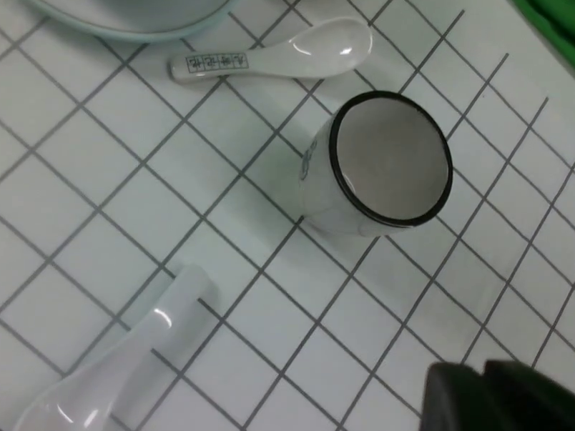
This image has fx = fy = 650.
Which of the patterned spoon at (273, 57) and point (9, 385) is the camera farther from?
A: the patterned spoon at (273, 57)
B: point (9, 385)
A
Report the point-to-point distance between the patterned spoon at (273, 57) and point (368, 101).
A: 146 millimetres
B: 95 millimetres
B
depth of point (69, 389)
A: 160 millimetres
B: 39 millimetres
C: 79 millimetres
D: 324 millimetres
D
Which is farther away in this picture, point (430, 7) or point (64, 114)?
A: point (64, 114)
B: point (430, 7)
B
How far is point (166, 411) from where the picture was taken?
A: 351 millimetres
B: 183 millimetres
A
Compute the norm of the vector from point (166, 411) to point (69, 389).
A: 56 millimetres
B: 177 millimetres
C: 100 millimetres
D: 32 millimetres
A
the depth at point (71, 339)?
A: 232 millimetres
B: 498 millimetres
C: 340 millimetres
C
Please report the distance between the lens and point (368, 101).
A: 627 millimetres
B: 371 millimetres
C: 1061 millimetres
B
